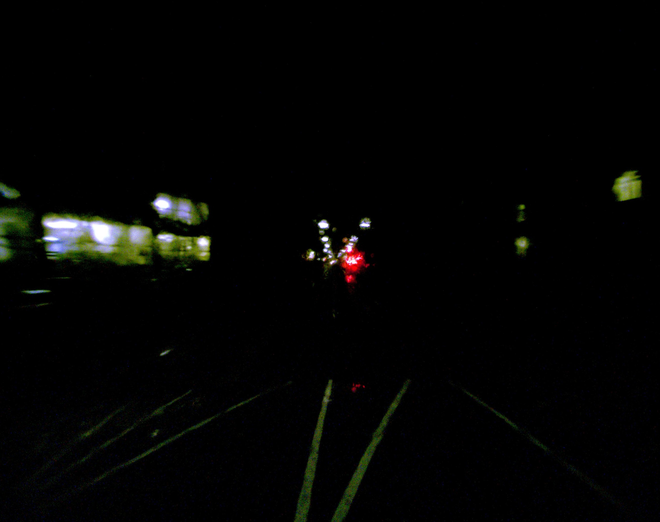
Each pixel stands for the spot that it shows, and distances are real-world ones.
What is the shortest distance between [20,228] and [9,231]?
40cm

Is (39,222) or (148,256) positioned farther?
(148,256)

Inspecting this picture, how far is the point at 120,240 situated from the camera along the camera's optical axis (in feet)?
48.1

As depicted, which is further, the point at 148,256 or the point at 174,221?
the point at 174,221

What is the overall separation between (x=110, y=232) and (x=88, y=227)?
163 cm

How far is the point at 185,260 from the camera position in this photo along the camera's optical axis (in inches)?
775

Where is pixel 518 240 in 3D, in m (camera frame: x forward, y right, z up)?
(24.71, 19.97, 2.40)

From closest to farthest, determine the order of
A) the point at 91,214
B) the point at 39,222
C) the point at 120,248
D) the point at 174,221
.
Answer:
the point at 39,222, the point at 91,214, the point at 120,248, the point at 174,221

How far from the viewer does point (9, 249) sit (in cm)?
1186

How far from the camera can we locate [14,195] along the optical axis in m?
10.1

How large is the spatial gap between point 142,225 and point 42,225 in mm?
5028

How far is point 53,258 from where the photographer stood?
12261 mm

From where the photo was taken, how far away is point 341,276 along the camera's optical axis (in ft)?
77.2

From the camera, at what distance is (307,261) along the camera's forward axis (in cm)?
5686

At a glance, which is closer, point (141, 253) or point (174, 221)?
point (141, 253)

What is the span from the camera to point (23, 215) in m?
11.6

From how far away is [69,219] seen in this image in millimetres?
12697

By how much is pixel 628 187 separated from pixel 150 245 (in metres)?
32.8

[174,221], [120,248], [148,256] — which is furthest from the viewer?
[174,221]

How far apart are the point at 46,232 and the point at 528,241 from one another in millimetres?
35358

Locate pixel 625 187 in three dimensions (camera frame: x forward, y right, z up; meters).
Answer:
(16.81, 21.33, 5.53)

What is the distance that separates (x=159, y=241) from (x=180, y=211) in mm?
6325

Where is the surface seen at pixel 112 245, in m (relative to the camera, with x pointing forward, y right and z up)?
(14.33, -13.54, 1.09)
